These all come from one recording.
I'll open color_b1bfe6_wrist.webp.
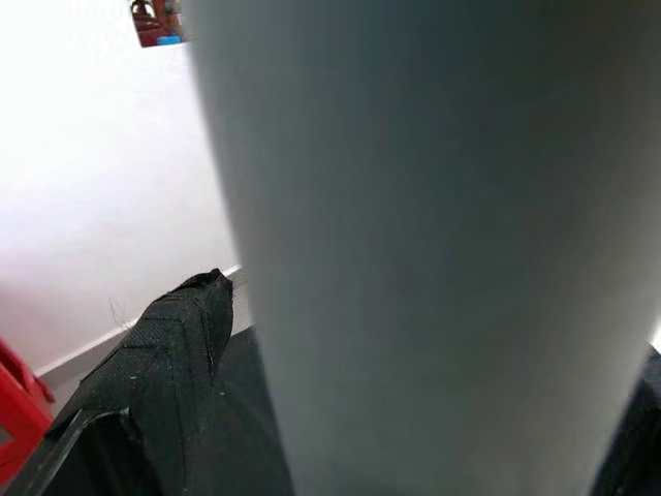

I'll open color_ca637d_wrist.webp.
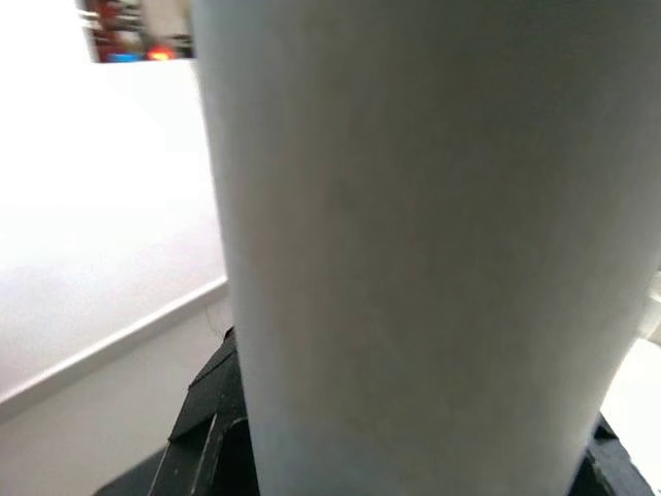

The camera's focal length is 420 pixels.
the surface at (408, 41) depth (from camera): 38 millimeters
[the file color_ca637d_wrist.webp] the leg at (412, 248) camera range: 44 millimeters
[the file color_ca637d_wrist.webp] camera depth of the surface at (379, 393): 52 millimeters
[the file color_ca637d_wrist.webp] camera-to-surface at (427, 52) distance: 38 millimeters
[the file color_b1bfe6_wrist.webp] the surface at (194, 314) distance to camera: 79 millimeters
